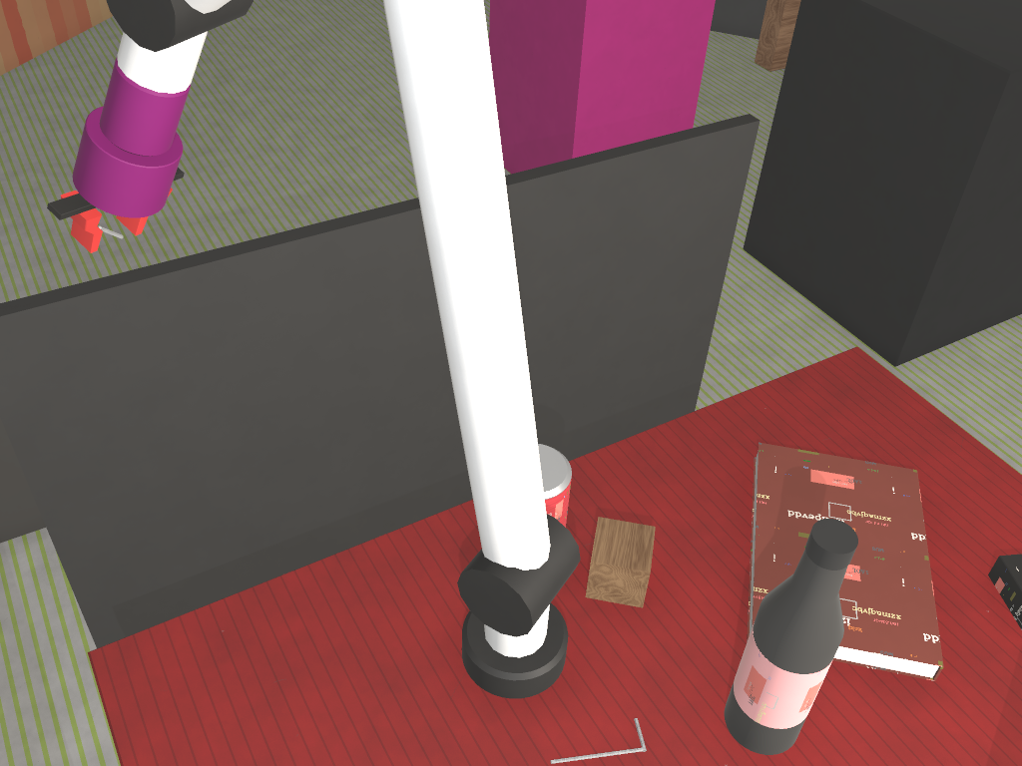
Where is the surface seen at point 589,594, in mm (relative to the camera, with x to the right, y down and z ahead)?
(70, 189, 877)

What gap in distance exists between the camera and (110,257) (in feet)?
8.636

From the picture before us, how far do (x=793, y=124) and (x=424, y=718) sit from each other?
6.762 feet

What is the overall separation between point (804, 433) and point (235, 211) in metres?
2.162

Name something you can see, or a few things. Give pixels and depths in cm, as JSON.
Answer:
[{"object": "book", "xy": [878, 565], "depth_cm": 89.3}, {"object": "block", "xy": [621, 562], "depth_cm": 84.7}]

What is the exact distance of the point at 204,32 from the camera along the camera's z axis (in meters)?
0.668

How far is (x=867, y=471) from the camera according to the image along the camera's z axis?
982 millimetres

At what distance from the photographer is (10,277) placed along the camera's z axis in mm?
2548

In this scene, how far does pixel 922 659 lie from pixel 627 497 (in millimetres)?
299

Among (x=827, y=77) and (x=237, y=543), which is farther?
(x=827, y=77)

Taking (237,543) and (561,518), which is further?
(237,543)

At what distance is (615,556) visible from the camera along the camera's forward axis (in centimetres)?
85.1

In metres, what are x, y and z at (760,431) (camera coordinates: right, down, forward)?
(0.266, 0.052, 1.051)

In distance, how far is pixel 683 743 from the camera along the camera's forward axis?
0.779m

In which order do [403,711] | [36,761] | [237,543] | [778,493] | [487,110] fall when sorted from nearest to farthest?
1. [487,110]
2. [403,711]
3. [778,493]
4. [237,543]
5. [36,761]

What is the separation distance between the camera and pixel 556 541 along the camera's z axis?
0.746 meters

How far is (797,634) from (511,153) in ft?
8.168

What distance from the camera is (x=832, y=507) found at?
94.3 cm
